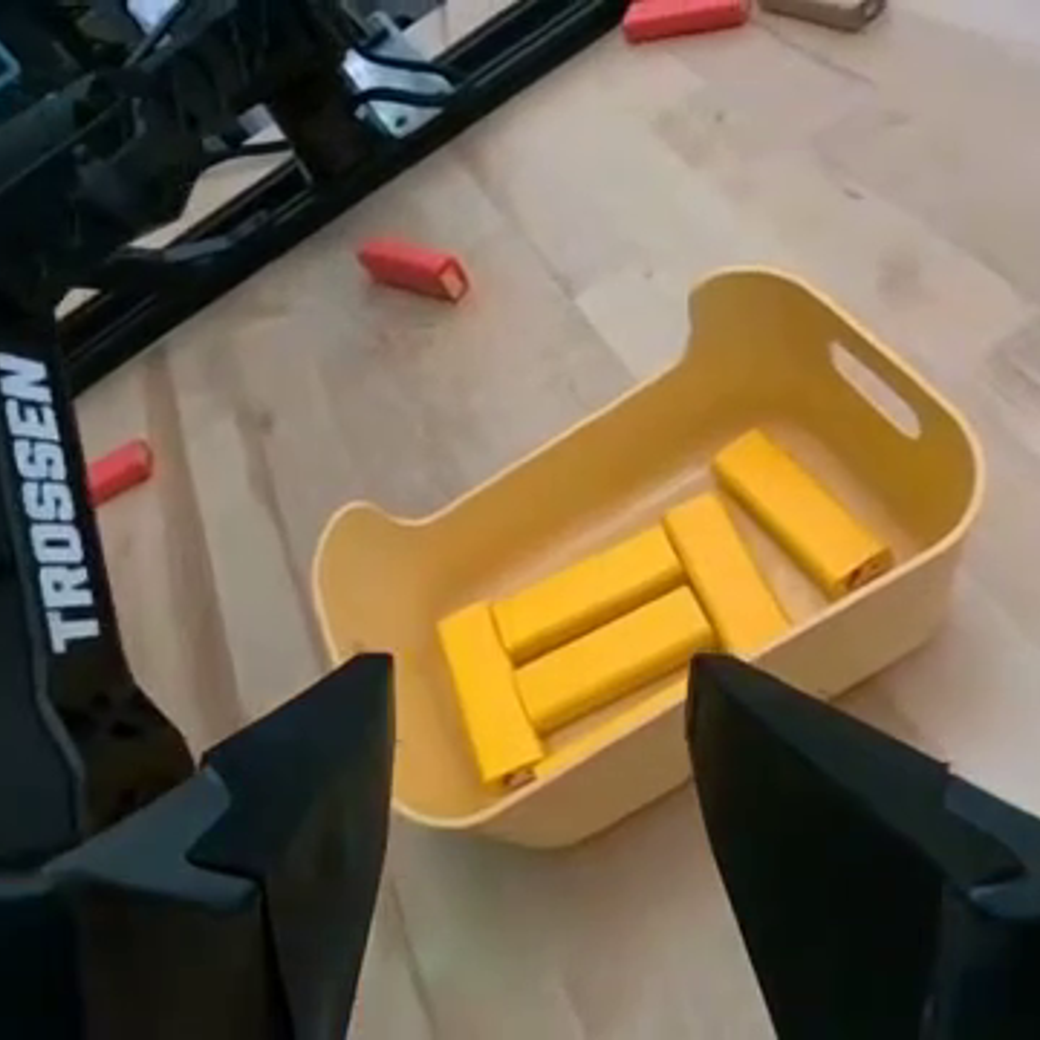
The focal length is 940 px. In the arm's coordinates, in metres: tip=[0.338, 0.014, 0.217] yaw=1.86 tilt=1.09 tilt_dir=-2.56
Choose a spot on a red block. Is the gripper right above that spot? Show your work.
Red block: pixel (414, 270)
Spot straight below the gripper: (877, 1002)
Gap right in the image ≈ -0.146 m
Gap up in the image ≈ 0.379 m
Image right, in the arm's axes = (cos(yaw), sin(yaw)) = (cos(1.86), sin(1.86)) = (-0.285, 0.958)
Image up, in the arm's axes = (-sin(yaw), cos(yaw)) = (-0.958, -0.285)
Move = gap right × image right + gap up × image up = -0.146 × (-0.285, 0.958) + 0.379 × (-0.958, -0.285) = (-0.321, -0.248) m
New position = tip + move = (0.338, 0.014) + (-0.321, -0.248) = (0.017, -0.234) m
Length of the move = √((-0.321)² + (-0.248)²) = 0.406 m
Lined up (within 0.02 m)? 0.406 ≥ 0.02, so no
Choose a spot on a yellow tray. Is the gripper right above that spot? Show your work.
Yellow tray: pixel (787, 374)
Spot straight below the gripper: (877, 1002)
Gap right in the image ≈ 0.026 m (measured parallel to the ground, though from here the point appears left of the landing spot)
Gap up in the image ≈ 0.204 m
Image right, in the arm's axes = (cos(yaw), sin(yaw)) = (cos(1.86), sin(1.86)) = (-0.285, 0.958)
Image up, in the arm's axes = (-sin(yaw), cos(yaw)) = (-0.958, -0.285)
Move = gap right × image right + gap up × image up = 0.026 × (-0.285, 0.958) + 0.204 × (-0.958, -0.285) = (-0.203, -0.033) m
New position = tip + move = (0.338, 0.014) + (-0.203, -0.033) = (0.135, -0.019) m
Length of the move = √((-0.203)² + (-0.033)²) = 0.206 m
Lined up (within 0.02 m)? 0.206 ≥ 0.02, so no
